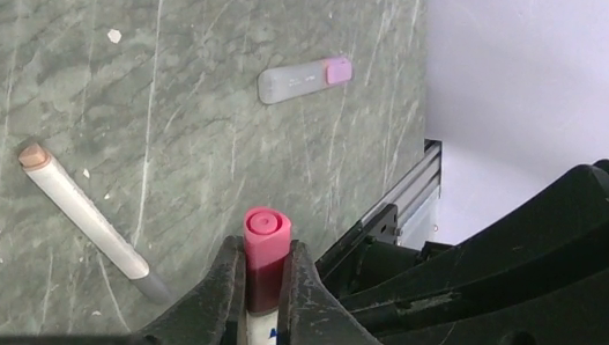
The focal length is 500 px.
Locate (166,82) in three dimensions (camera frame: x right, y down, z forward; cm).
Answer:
(-7.7, -5.0, 27.8)

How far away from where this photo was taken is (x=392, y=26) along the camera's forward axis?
1.779 feet

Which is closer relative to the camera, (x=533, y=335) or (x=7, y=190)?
(x=533, y=335)

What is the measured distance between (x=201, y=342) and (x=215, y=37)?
10.20 inches

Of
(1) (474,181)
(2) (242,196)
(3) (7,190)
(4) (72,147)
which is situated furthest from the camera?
(1) (474,181)

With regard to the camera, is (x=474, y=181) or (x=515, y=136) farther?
(x=474, y=181)

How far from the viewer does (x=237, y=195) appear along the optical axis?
0.35 metres

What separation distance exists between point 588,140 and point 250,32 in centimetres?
51.0

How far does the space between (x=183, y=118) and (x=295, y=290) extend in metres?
0.21

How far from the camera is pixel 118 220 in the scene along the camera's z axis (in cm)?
26.1

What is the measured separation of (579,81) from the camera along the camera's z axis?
2.062 ft

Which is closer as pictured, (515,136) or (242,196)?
(242,196)

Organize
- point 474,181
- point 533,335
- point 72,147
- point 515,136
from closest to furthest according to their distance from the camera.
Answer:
1. point 533,335
2. point 72,147
3. point 515,136
4. point 474,181

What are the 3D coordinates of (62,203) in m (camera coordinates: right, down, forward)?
(-0.111, 0.014, 0.225)

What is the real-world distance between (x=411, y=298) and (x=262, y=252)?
0.205 feet

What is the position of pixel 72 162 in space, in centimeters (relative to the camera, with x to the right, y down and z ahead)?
(-11.0, -0.5, 23.3)

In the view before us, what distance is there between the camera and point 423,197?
2.362 feet

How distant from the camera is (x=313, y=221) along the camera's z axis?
1.471ft

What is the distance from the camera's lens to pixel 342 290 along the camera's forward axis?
49.4 cm

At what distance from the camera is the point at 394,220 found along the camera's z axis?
601 millimetres

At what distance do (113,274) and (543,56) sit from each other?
58.8 centimetres

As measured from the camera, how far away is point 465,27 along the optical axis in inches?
26.61

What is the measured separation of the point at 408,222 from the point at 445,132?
0.16 m
